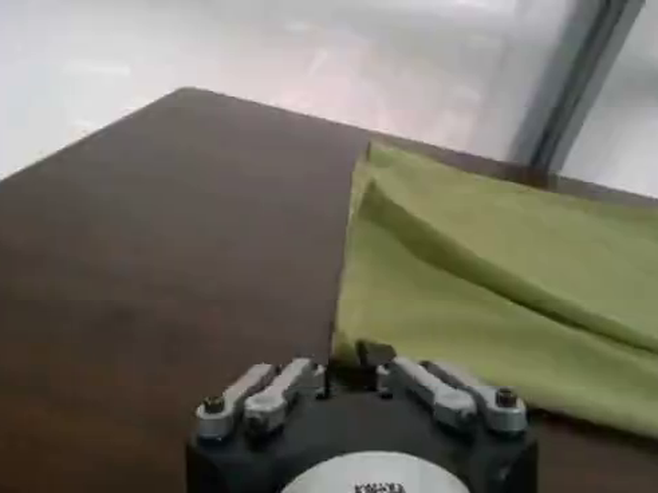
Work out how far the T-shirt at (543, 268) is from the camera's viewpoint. 347 millimeters
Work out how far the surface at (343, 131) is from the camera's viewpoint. 553 millimeters
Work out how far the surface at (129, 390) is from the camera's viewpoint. 195 millimeters
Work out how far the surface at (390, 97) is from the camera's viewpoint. 711 millimeters
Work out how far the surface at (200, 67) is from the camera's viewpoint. 715 millimeters
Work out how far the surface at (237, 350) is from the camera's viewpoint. 227 millimeters
